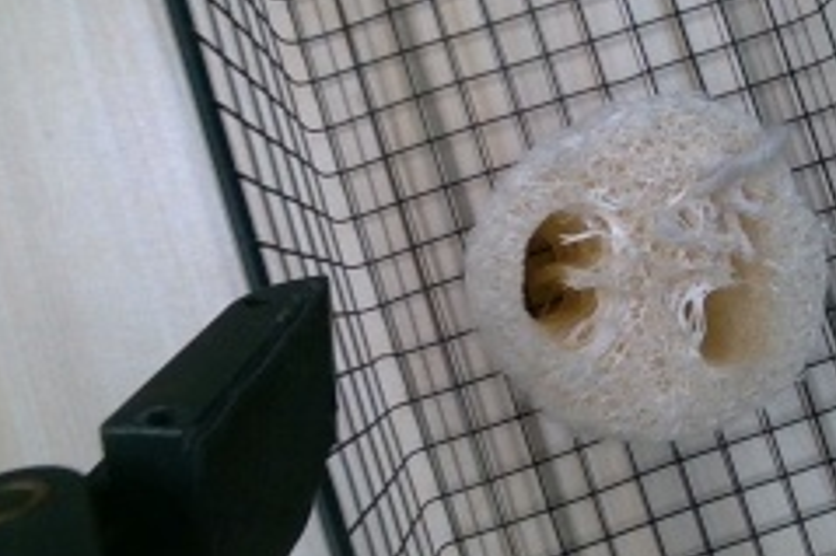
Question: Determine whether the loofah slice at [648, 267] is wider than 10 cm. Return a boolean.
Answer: False

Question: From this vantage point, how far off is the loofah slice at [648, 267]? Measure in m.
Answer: 0.130

